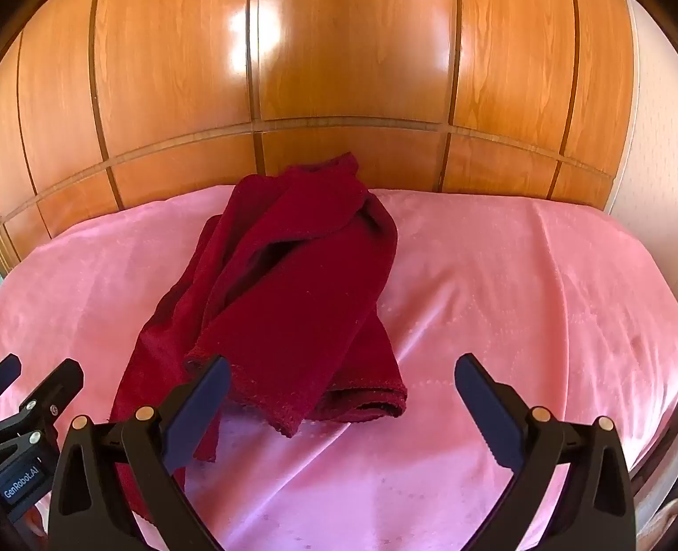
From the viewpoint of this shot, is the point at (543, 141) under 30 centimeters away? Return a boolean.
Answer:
False
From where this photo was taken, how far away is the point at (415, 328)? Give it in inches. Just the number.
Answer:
9.6
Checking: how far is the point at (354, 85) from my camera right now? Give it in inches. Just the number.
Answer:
17.5
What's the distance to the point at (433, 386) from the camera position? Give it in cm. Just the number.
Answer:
19.8
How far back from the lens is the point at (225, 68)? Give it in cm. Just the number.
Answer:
38.8
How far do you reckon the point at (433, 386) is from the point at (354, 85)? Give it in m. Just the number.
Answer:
0.526
